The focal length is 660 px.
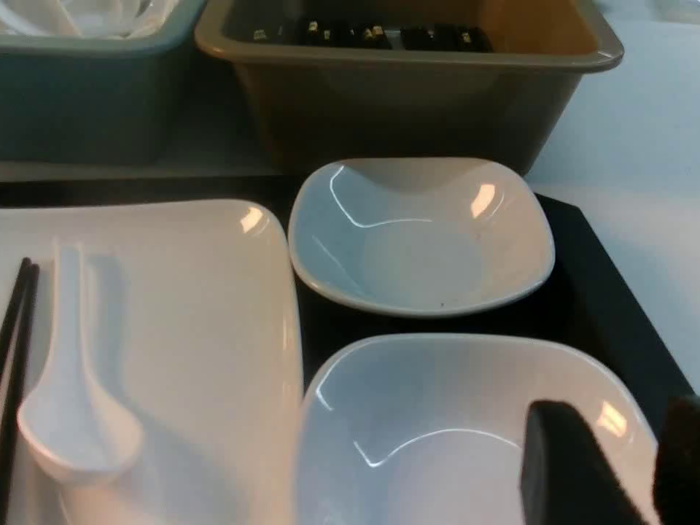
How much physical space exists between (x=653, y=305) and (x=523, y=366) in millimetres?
109

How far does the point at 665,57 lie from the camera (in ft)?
1.876

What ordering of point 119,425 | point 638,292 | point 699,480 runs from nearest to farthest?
point 699,480 < point 119,425 < point 638,292

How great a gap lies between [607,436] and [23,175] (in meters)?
0.357

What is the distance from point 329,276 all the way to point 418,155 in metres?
0.116

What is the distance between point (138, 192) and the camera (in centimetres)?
38.5

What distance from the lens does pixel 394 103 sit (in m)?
0.366

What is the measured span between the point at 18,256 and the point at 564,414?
32.1cm

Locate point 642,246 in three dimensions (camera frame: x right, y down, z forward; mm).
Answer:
(167, -9, 372)

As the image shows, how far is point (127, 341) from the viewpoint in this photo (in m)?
0.304

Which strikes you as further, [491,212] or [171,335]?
[491,212]

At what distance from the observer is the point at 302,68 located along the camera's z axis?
0.349 meters

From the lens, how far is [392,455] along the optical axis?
259mm

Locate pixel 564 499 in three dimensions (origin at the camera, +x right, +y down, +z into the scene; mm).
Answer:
(27, 30, 83)

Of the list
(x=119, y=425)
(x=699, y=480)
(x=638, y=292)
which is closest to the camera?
(x=699, y=480)

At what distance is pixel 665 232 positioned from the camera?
0.382 m

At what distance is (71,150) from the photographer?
414 mm

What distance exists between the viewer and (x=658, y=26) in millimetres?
628

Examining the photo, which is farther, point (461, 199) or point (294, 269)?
point (461, 199)

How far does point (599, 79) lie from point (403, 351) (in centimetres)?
37.5

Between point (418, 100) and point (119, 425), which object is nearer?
point (119, 425)

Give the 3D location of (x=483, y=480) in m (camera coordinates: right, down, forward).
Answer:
(0.051, 0.084, 0.251)

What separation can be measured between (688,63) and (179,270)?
1.553ft
